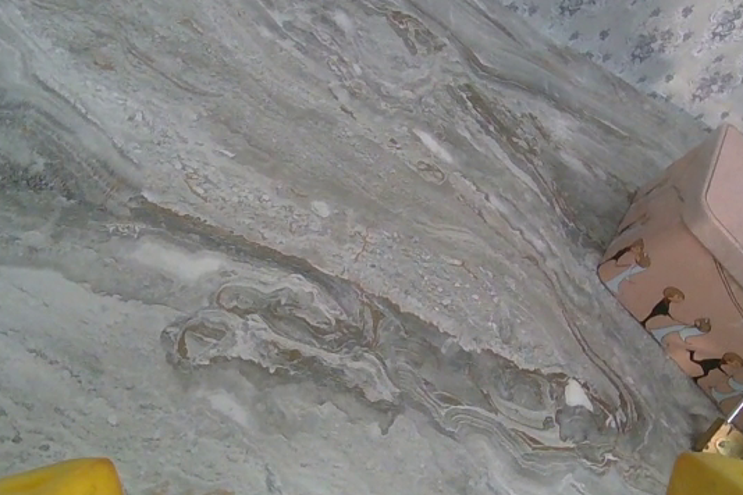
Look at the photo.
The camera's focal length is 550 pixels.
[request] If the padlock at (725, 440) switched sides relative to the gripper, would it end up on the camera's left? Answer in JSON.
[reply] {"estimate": "yes"}
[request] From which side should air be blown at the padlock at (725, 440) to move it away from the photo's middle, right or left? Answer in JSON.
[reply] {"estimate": "left"}
